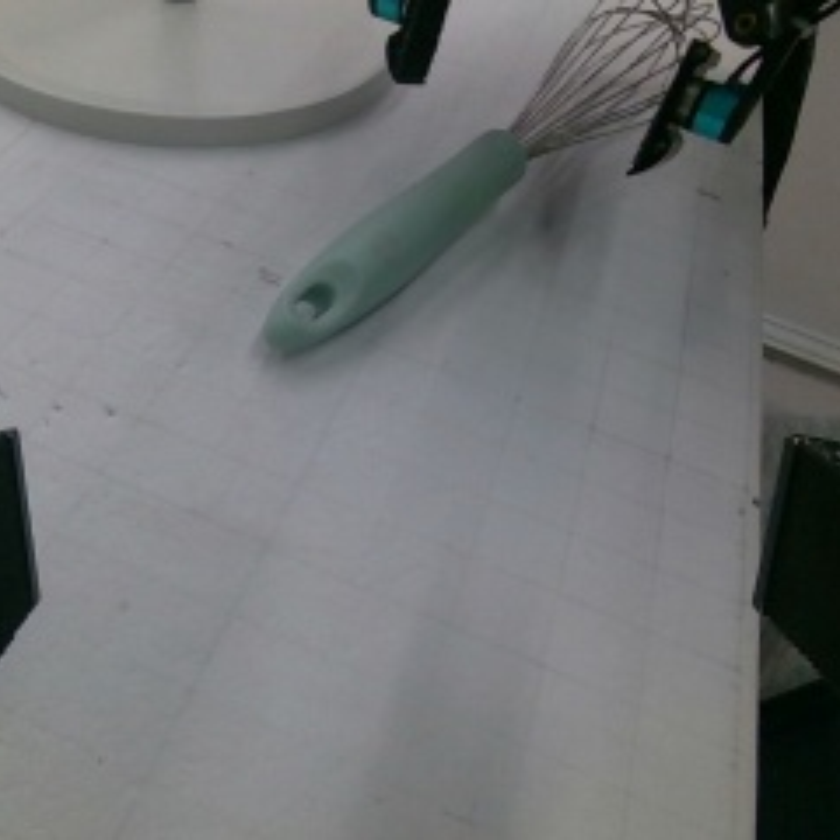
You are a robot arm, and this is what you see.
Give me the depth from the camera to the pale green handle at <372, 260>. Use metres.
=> 0.230 m, roughly.
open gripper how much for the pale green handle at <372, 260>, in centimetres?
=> My estimate is 2.5 cm.
